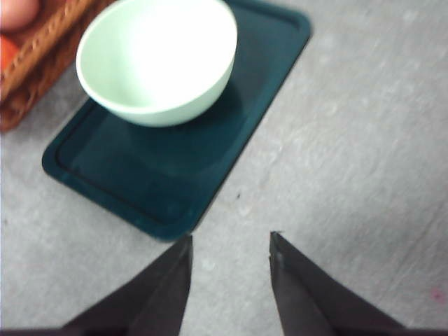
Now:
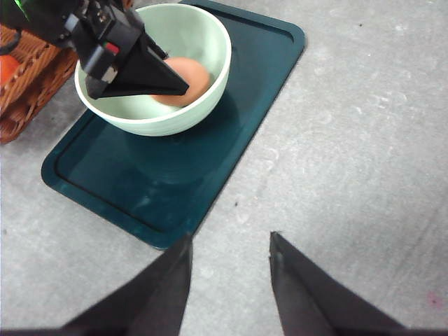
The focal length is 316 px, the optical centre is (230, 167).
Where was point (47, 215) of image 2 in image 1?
[47, 205]
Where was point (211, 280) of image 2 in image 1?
[213, 272]
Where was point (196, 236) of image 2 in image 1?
[198, 228]
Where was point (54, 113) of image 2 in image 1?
[55, 102]
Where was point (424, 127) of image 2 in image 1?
[431, 119]
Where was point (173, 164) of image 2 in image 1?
[175, 155]
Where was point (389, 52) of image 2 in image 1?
[397, 42]
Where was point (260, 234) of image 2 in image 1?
[262, 226]
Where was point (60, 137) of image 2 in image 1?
[60, 126]
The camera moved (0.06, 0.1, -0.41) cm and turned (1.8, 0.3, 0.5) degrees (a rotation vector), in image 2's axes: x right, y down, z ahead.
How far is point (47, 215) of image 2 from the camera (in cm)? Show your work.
In image 1: (47, 205)
Lens distortion: small
Corrected for the turn = (47, 205) rotated by (-1.8, -0.3, -0.5) degrees = (44, 217)
Shift in x = 44 - 47 = -3 px, too small to triangulate
Depth: about 28.1 cm
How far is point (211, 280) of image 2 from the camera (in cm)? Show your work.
In image 1: (213, 272)
Lens distortion: small
Corrected for the turn = (213, 272) rotated by (-1.8, -0.3, -0.5) degrees = (212, 283)
Shift in y = 283 - 280 = 3 px, too small to triangulate
Depth: about 24.4 cm
